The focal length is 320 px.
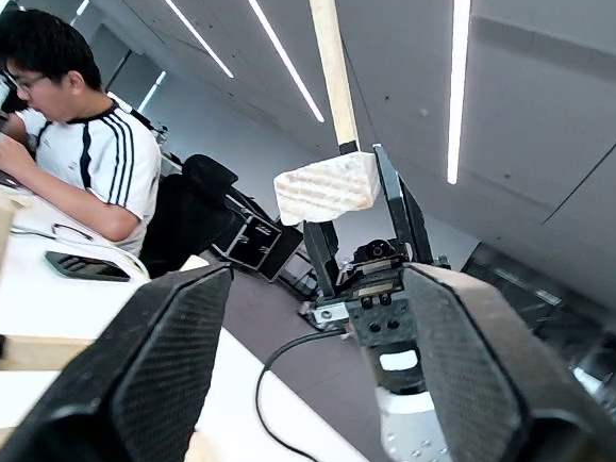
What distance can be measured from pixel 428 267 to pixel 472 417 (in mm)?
38

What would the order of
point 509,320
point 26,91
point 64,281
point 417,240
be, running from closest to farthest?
point 509,320
point 417,240
point 64,281
point 26,91

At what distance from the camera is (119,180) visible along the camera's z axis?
960mm

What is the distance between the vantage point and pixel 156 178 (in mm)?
1090

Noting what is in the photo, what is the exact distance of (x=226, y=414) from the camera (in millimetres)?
512

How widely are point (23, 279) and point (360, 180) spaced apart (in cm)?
64.1

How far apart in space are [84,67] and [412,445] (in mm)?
1215

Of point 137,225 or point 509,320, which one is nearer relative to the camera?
point 509,320

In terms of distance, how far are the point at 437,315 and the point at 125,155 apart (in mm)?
1111

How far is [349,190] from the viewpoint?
152 mm

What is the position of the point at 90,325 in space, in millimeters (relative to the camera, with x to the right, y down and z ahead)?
(-359, 157, 533)

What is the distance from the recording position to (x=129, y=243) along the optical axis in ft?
3.37

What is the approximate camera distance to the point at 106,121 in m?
1.05

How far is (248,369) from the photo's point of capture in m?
0.68

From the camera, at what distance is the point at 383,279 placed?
20.4cm

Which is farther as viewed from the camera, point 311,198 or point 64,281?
point 64,281

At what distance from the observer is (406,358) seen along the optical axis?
204 mm

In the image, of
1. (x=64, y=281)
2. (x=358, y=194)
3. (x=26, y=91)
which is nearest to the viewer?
(x=358, y=194)

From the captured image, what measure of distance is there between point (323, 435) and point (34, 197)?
0.95 meters

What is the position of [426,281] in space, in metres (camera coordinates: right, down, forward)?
(0.029, 0.012, 0.078)

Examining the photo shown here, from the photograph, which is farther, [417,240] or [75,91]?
[75,91]

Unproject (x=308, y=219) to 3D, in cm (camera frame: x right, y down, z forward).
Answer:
(0.0, -0.5, 16.5)

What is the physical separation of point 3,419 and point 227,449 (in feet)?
0.86
